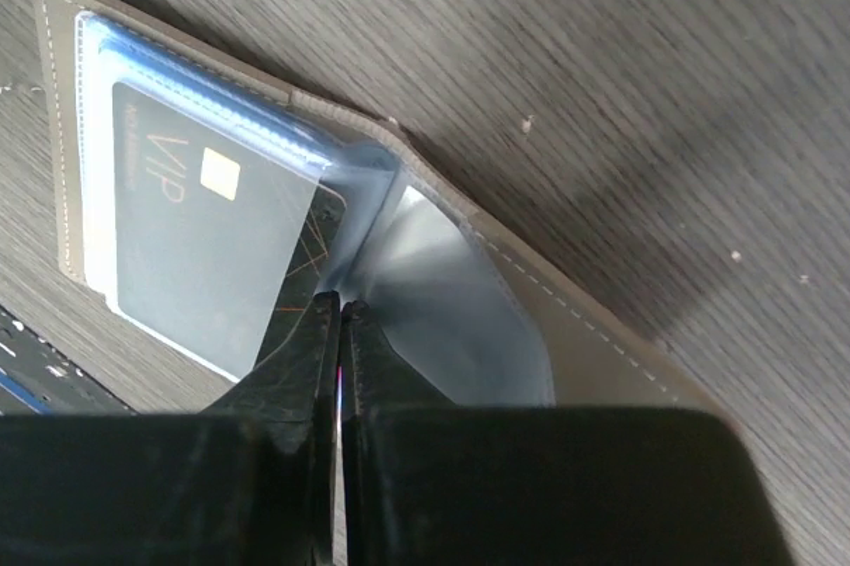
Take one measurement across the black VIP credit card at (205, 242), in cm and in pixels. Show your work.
True size ≈ 5.3 cm
Endpoints: (116, 197), (311, 297)
Size in pixels = sqrt((311 - 116)^2 + (297 - 197)^2) = 219 px
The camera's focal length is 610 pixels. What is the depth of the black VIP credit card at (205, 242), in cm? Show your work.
Distance from the camera = focal length * true size / size in pixels = 610 * 5.3 / 219 = 14.8 cm
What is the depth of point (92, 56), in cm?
12.3
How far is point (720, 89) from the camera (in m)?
0.093
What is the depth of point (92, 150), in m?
0.141
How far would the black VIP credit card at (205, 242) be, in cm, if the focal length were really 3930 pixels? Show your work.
Distance from the camera = focal length * true size / size in pixels = 3930 * 5.3 / 219 = 95.1 cm
